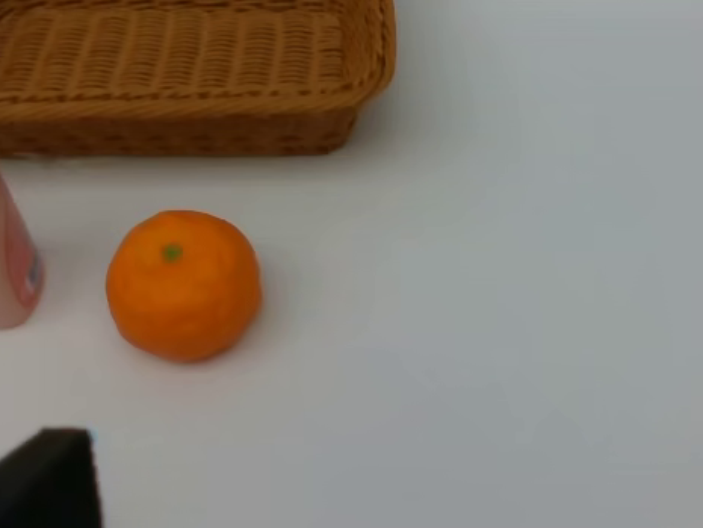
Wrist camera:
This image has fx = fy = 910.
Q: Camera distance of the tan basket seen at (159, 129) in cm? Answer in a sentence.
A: I'd estimate 51.2 cm.
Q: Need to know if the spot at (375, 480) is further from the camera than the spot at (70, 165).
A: no
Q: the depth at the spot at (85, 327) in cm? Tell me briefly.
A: Looks like 47.1 cm.
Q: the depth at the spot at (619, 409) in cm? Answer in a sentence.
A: I'd say 42.6 cm.
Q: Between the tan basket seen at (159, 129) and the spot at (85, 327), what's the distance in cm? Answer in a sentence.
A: The distance is about 11.8 cm.
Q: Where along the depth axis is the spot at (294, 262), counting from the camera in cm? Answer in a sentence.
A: I'd say 49.5 cm.
